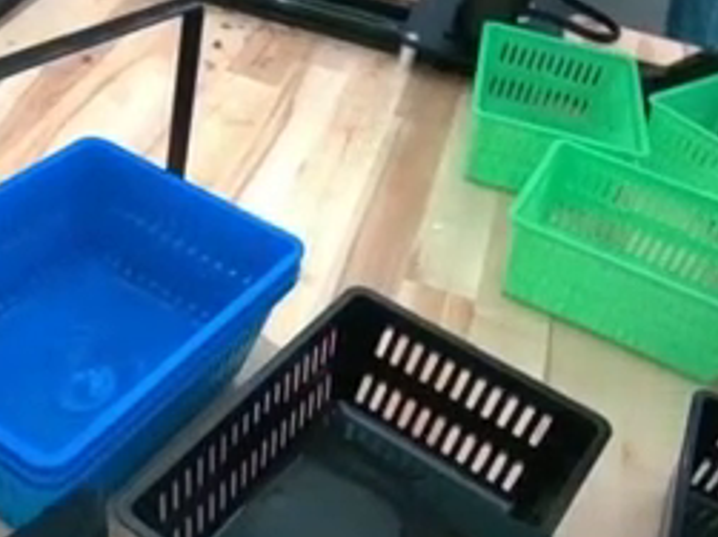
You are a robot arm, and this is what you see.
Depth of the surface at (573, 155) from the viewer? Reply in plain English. About 623 millimeters from the camera.
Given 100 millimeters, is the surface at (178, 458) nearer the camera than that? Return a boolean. False
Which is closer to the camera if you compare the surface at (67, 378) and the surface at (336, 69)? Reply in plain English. Closer: the surface at (67, 378)
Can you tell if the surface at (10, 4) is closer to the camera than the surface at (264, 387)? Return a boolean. False
